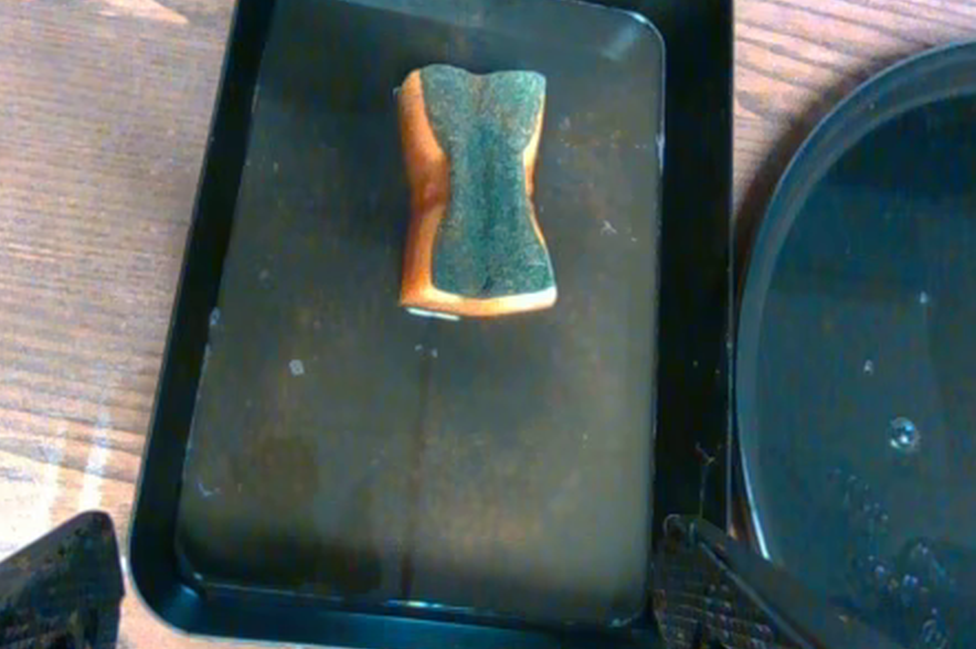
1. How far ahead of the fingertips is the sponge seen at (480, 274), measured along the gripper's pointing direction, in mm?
158 millimeters
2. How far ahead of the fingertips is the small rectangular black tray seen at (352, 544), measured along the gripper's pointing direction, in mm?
115 millimeters
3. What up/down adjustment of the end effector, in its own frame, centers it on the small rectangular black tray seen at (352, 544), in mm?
113 millimeters down
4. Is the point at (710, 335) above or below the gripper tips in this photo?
Above
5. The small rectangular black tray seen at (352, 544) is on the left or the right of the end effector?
Left
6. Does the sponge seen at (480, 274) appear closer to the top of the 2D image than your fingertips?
Yes
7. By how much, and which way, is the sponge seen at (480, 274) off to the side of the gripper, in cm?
3.1 centimeters to the right
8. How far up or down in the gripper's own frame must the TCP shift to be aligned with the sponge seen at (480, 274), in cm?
3.0 centimeters down
